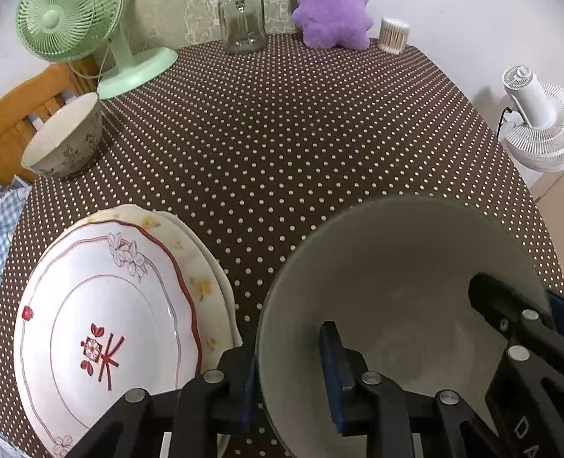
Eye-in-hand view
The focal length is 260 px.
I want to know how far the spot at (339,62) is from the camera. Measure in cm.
Around 34.6 cm
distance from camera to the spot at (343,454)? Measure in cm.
Around 6.9 cm
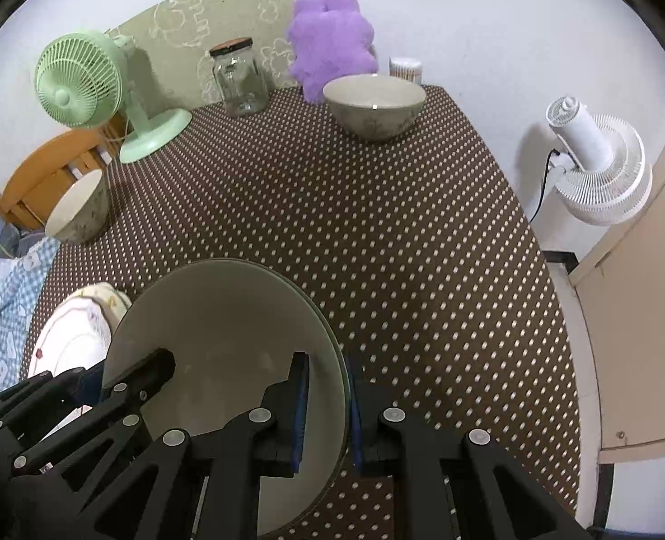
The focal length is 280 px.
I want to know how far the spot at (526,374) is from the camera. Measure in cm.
Around 17.1 cm
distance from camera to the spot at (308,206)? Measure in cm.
Around 27.3 cm
